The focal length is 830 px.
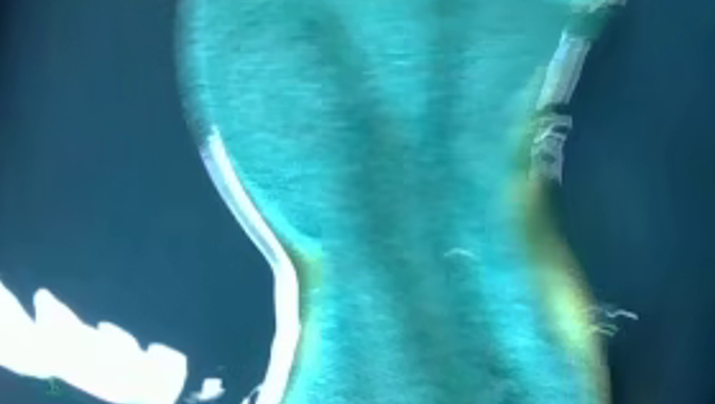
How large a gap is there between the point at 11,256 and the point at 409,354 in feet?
0.296

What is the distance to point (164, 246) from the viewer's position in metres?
0.185

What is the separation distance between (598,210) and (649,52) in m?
0.035

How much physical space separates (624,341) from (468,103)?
7.3 centimetres

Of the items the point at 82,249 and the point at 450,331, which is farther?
the point at 82,249

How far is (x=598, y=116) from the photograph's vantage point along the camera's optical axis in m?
0.166

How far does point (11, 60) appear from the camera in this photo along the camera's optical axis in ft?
0.580

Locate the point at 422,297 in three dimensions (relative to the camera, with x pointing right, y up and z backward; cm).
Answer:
(1.2, -1.8, -15.4)

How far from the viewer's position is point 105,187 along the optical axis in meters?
0.182

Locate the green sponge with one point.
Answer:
(409, 239)

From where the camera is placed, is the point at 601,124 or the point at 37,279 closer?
the point at 601,124

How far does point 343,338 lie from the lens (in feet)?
0.519

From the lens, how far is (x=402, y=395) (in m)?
0.159

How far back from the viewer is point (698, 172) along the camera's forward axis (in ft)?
0.547

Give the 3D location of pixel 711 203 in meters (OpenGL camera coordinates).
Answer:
(0.075, 0.000, -0.168)

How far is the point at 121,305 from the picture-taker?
0.622ft

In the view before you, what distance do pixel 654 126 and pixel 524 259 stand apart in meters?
0.042

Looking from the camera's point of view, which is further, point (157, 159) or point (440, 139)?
point (157, 159)
